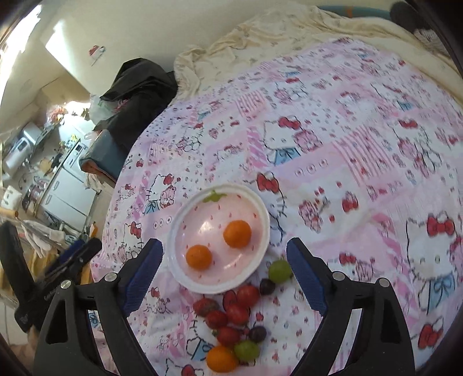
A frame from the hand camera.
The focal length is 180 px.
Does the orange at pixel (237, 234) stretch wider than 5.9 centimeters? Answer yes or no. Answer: no
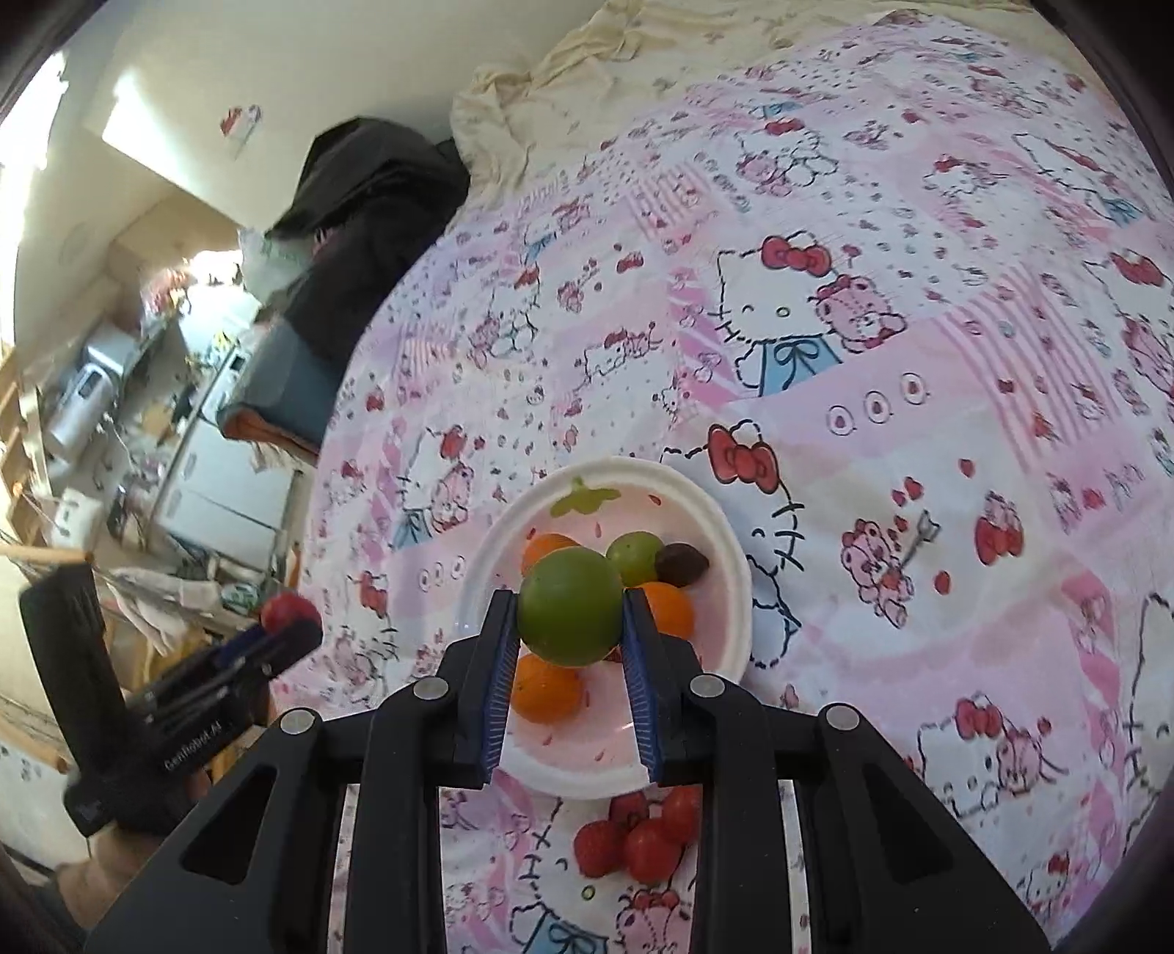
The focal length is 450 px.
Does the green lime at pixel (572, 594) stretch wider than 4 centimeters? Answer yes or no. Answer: no
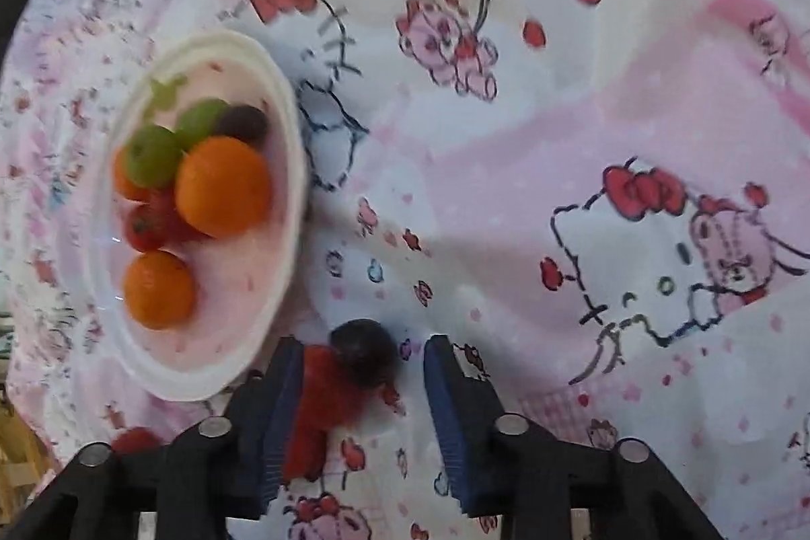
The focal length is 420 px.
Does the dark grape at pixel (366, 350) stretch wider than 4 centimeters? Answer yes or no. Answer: no
